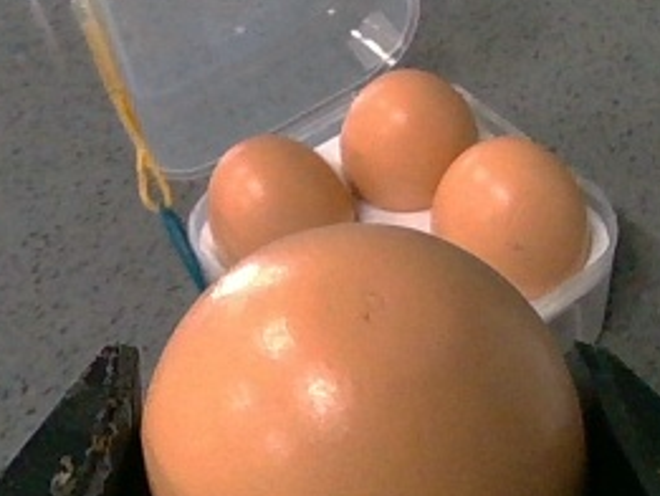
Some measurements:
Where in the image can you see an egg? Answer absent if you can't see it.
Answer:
(x=360, y=471)
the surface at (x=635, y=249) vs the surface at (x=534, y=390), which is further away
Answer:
surface at (x=635, y=249)
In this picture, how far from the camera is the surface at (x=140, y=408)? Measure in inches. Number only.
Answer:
3.8
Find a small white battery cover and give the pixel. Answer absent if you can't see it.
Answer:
absent
